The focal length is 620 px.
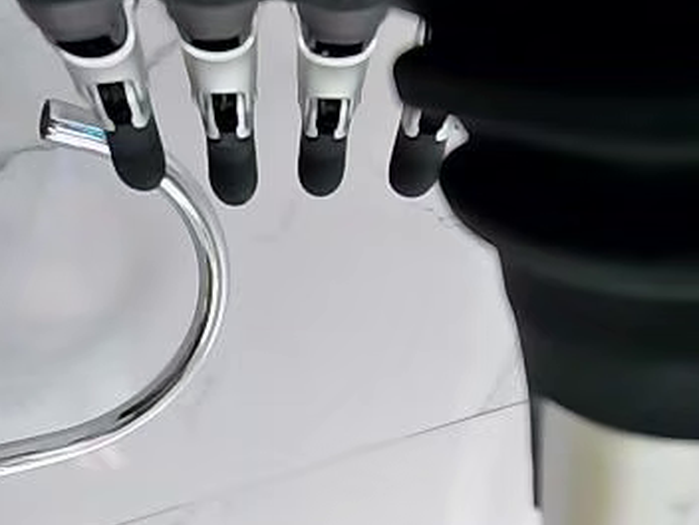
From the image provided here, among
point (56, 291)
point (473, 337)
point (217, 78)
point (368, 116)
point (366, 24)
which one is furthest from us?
point (473, 337)

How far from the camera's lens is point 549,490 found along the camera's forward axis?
7.2 cm

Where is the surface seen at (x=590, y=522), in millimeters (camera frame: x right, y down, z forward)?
(27, 29, 68)

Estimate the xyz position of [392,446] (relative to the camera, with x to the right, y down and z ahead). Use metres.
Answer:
(0.045, 0.200, 0.657)

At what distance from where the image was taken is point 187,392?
20.20 inches

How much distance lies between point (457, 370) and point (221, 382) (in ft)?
0.914

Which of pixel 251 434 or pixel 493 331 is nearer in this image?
pixel 251 434

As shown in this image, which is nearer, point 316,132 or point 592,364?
point 592,364

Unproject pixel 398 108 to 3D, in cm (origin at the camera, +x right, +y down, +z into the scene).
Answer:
(4.2, -13.6, 56.4)

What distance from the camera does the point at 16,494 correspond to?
17.86 inches

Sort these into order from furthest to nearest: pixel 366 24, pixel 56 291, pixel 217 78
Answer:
pixel 56 291 > pixel 217 78 > pixel 366 24

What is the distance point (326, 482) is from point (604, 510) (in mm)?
589

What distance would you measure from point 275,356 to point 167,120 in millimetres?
222

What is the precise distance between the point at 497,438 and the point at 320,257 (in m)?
0.355

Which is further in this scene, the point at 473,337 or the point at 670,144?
the point at 473,337

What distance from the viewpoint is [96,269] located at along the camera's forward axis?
45.2cm

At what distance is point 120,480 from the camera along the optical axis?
1.631 ft

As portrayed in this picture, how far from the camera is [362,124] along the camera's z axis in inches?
21.64

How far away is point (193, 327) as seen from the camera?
0.406m

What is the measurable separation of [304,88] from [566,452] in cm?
9.7

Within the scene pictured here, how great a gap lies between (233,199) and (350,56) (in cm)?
6.8

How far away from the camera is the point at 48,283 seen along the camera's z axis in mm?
436

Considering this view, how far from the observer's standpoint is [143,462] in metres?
0.505
